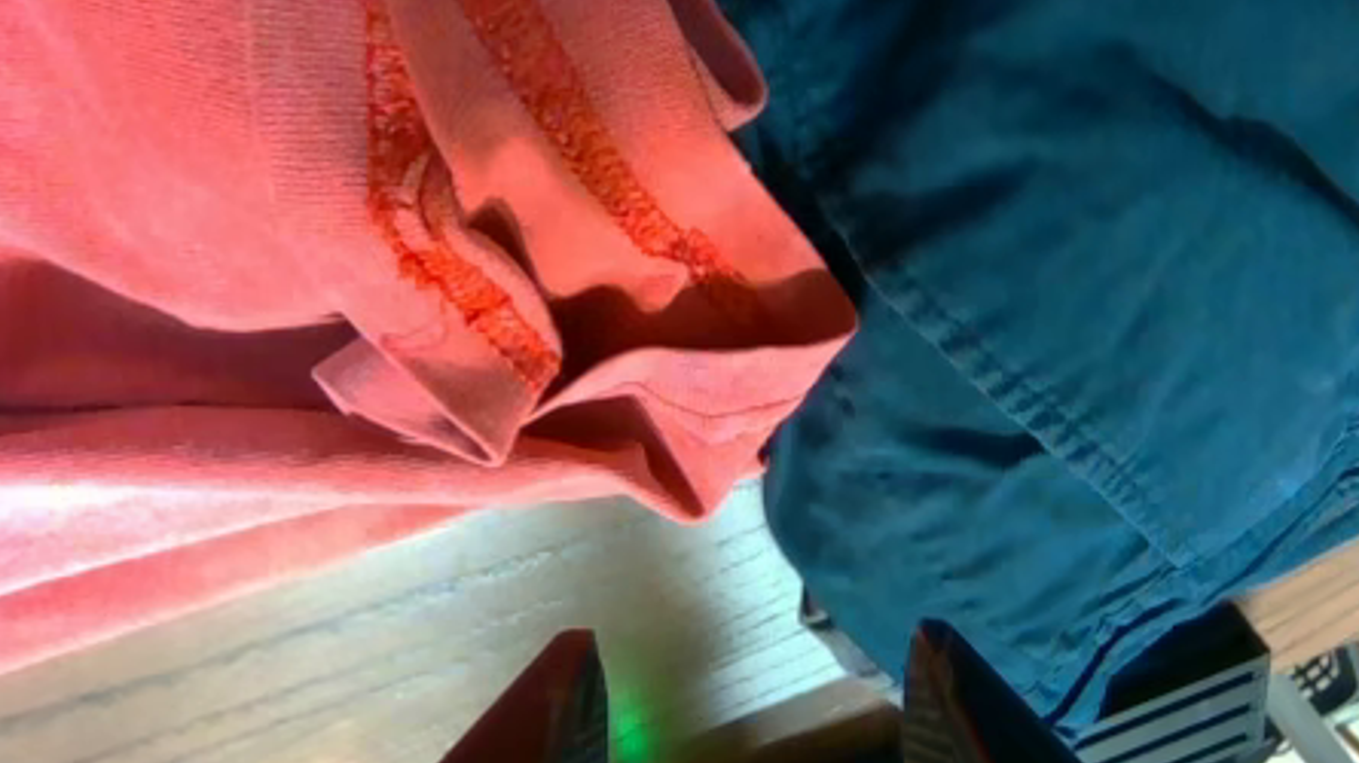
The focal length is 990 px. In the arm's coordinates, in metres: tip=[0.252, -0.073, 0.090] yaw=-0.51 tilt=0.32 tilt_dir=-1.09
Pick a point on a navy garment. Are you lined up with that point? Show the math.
Navy garment: at (1247, 160)
Spot straight below the gripper: (643, 373)
Offset right in the image ≈ 0.094 m
Offset up in the image ≈ 0.020 m
Image right, in the arm's axes = (cos(yaw), sin(yaw)) = (cos(-0.51), sin(-0.51)) = (0.873, -0.488)
Image up, in the arm's axes = (-sin(yaw), cos(yaw)) = (0.488, 0.873)
Move = offset right × image right + offset up × image up = 0.094 × (0.873, -0.488) + 0.020 × (0.488, 0.873) = (0.092, -0.028) m
New position = tip + move = (0.252, -0.073) + (0.092, -0.028) = (0.344, -0.101) m
Distance to move = √(0.092² + (-0.028)²) = 0.096 m
Lined up (within 0.02 m)? 0.096 ≥ 0.02, so no
